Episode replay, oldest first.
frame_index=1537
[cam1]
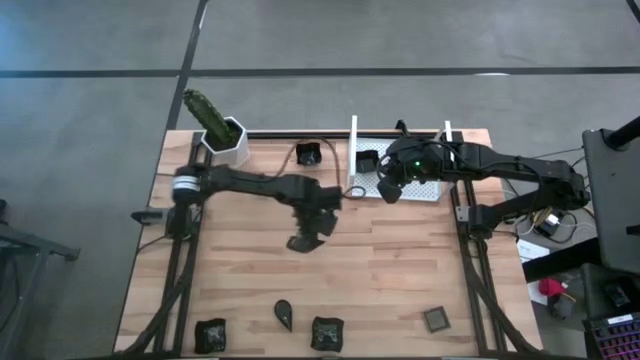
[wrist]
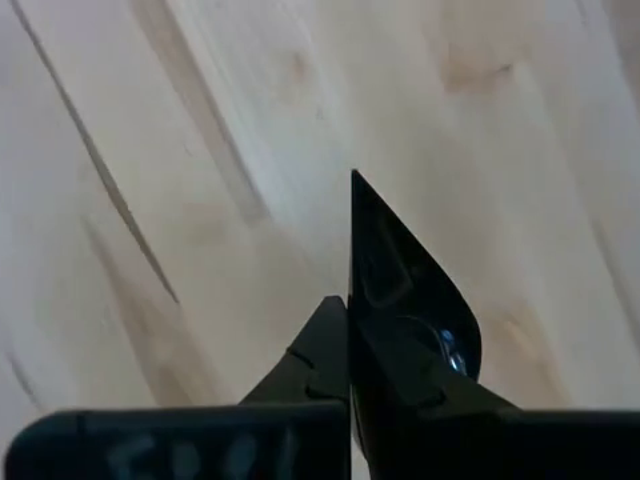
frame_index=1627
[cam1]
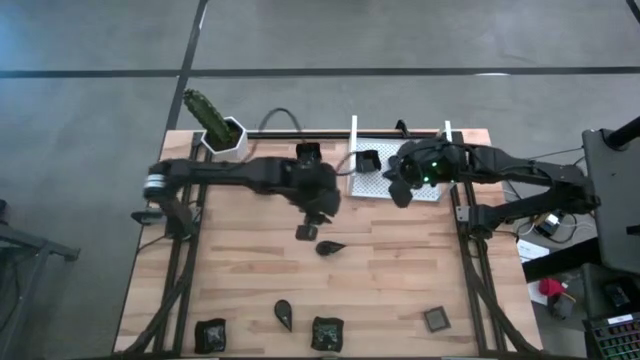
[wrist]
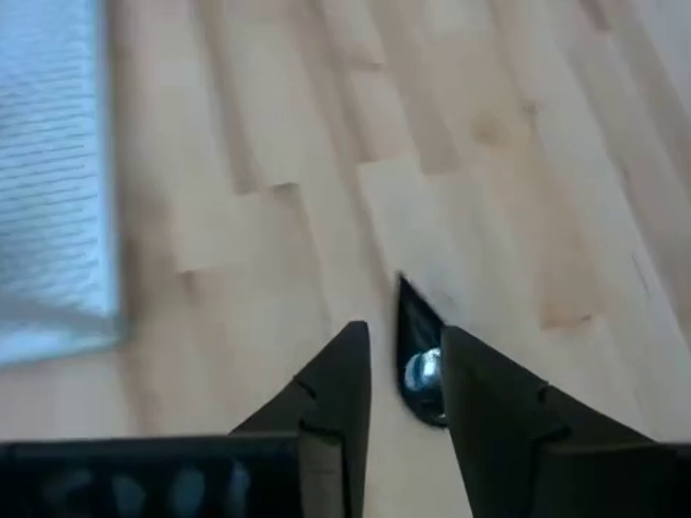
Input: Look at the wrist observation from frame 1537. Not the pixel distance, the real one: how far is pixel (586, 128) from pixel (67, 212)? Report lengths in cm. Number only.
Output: 21.7
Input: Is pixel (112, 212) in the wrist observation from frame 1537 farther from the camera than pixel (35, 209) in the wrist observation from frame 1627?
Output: nope
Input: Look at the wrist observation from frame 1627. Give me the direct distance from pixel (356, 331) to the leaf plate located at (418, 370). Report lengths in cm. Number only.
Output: 19.9
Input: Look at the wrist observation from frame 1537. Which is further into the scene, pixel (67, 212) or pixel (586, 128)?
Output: pixel (586, 128)
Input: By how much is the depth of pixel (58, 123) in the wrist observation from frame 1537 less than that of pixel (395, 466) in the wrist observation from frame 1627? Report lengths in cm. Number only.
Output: 13.6
